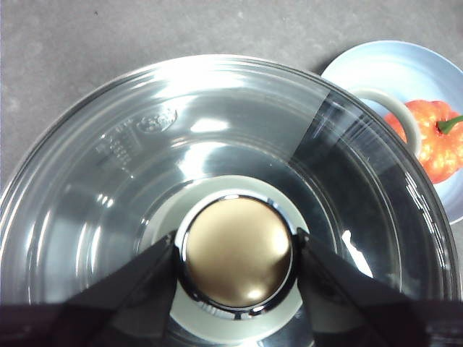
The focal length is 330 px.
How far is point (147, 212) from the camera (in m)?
0.213
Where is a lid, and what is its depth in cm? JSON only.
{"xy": [182, 130], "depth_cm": 20.5}
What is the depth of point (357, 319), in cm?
8.1
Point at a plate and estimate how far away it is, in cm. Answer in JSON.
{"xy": [404, 69], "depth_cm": 36.0}
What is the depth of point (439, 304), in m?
0.057
